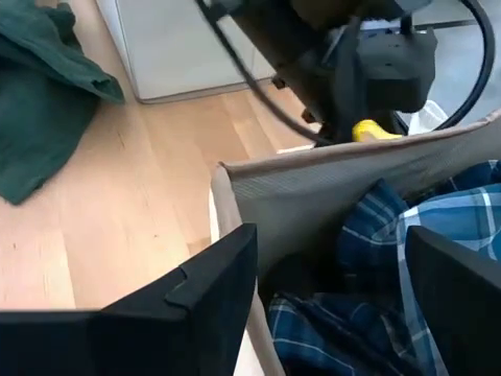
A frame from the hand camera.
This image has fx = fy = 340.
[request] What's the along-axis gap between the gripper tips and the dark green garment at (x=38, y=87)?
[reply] roughly 10.6 in
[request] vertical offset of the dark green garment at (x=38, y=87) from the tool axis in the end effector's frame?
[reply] up 1.3 in
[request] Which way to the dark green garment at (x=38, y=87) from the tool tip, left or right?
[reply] left
